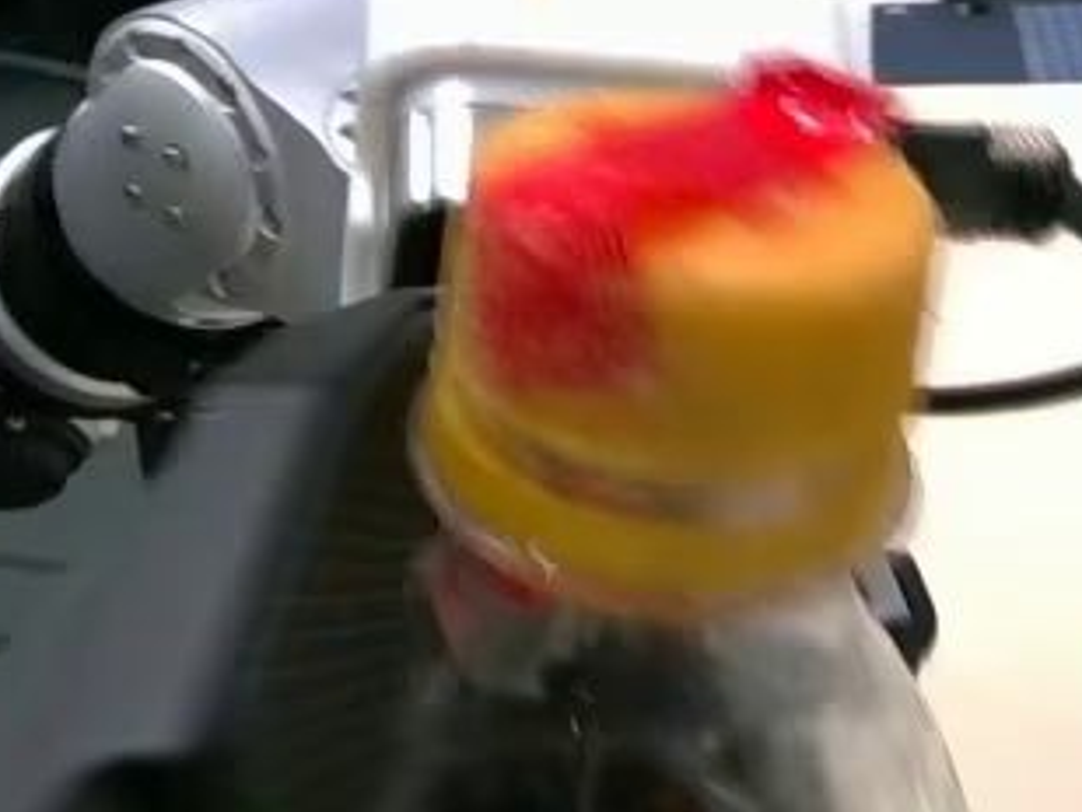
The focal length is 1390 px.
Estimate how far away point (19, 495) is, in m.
0.308
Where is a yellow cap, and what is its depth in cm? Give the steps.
Pixel: (663, 411)
Endpoints: (652, 603), (696, 94)
Apparent span = √((696 - 652)² + (603 - 94)²) = 511 px
Actual span ≈ 2.9 cm
Depth = focal length × actual span / apparent span = 1390 × 2.9 / 511 = 7.9 cm
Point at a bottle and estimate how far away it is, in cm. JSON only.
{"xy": [740, 236], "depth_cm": 7.2}
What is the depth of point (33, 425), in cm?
30.2
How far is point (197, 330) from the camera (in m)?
0.279
